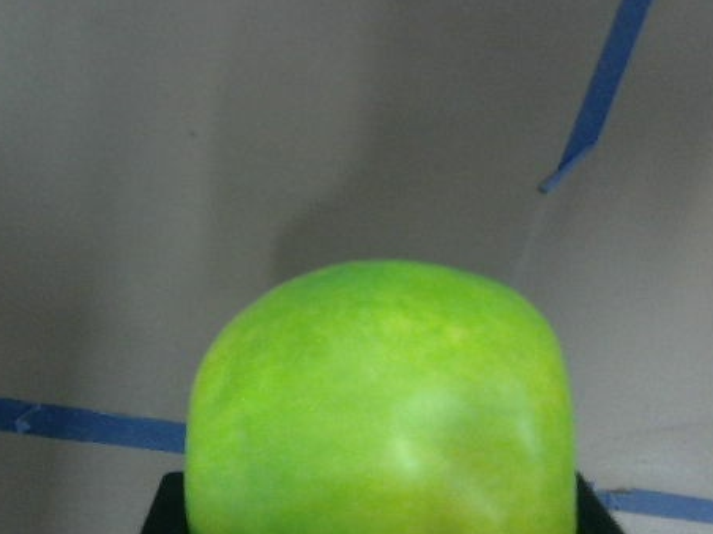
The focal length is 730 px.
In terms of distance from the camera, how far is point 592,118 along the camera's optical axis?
228 millimetres

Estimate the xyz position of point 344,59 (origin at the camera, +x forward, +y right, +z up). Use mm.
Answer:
(200, -3, 57)

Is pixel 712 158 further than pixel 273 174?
Yes

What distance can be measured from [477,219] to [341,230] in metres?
0.04

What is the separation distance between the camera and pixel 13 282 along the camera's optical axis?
0.19 m

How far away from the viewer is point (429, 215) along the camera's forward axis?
0.22m

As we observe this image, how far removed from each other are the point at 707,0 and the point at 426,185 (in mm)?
104

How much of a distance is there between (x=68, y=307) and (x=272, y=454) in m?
0.09

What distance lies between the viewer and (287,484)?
14.0cm

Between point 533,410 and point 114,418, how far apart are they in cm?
12.3

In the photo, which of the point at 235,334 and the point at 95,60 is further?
the point at 95,60

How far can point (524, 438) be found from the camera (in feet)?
0.48

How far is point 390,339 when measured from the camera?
149 mm

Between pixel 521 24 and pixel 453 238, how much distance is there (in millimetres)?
65

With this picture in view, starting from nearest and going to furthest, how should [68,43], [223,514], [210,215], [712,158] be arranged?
[223,514] → [68,43] → [210,215] → [712,158]

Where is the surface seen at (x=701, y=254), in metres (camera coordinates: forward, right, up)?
(0.255, 0.116, 0.004)

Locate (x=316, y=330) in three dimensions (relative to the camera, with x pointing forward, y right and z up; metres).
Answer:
(0.149, -0.008, -0.013)

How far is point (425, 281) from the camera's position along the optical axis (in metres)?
0.16

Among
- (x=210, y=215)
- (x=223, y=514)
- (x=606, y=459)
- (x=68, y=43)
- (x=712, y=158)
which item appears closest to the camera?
(x=223, y=514)

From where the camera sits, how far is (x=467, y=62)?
21.1cm

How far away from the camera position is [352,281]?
0.522 ft

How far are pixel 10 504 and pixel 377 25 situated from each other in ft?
0.57

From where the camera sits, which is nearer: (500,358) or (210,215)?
(500,358)
